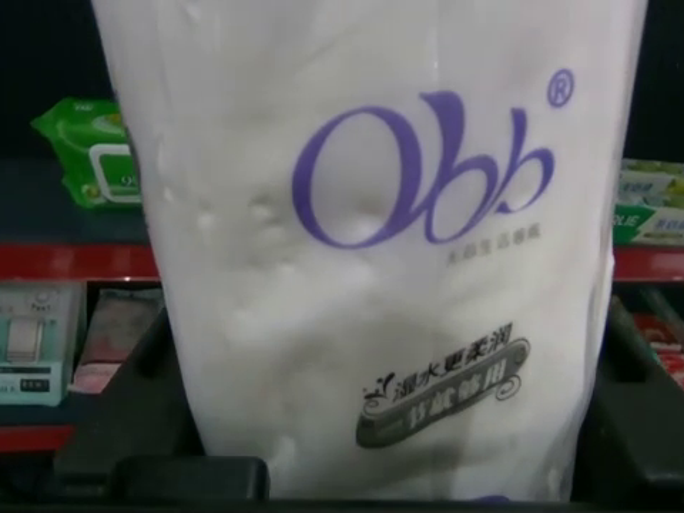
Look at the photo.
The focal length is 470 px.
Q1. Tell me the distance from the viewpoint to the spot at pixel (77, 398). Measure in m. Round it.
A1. around 0.78 m

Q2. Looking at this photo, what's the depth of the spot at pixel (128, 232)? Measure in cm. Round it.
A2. around 47 cm

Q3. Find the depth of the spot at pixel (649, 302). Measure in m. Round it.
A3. around 1.04 m

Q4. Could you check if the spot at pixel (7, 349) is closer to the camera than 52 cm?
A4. no

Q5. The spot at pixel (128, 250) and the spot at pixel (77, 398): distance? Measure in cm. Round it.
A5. around 47 cm

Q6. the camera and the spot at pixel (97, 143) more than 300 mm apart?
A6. yes

